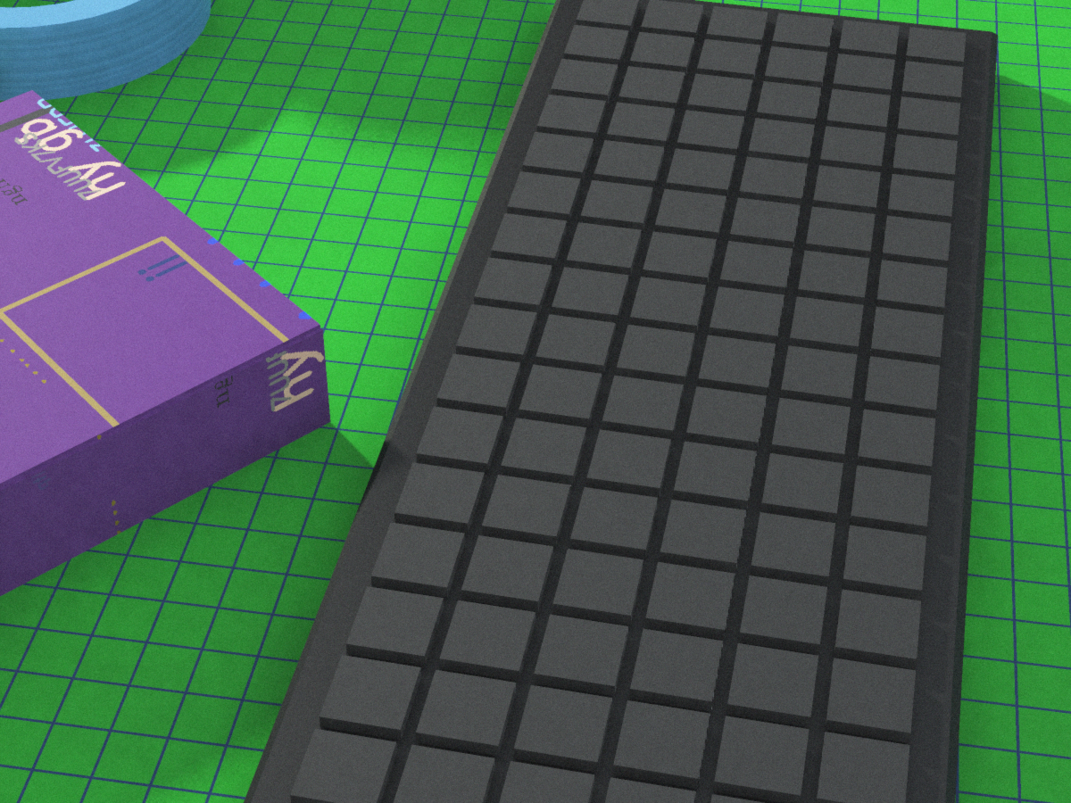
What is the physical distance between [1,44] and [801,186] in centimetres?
22.9

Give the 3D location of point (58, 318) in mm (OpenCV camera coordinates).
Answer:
(-108, -19, 453)

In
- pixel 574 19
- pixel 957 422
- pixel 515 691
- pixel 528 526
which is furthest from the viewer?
pixel 574 19

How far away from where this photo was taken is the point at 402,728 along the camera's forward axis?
0.381m

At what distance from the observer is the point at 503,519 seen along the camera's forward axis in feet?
1.383

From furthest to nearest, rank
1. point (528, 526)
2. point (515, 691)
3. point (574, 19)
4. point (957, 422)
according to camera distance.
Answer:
point (574, 19), point (957, 422), point (528, 526), point (515, 691)

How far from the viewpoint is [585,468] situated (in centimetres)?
43.8

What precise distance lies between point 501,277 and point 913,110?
0.441 feet

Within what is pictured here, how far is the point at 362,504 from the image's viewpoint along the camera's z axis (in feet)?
1.412

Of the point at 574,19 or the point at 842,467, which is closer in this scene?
the point at 842,467

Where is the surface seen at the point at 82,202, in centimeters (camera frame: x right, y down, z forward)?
(-11.1, -4.9, 48.7)

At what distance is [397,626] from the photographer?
1.307 ft

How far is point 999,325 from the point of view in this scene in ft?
1.637

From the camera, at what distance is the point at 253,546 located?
1.440 ft

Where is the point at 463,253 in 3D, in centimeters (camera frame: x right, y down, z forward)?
(-1.8, -3.7, 49.7)

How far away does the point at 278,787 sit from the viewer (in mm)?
372

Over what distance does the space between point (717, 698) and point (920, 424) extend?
0.303 feet

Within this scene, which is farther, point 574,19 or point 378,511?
point 574,19

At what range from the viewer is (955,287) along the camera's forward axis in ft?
1.600

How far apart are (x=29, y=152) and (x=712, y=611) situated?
22.0 centimetres

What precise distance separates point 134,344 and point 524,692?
125mm

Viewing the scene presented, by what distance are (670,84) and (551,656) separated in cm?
21.3

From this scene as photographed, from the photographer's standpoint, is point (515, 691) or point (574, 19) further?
point (574, 19)
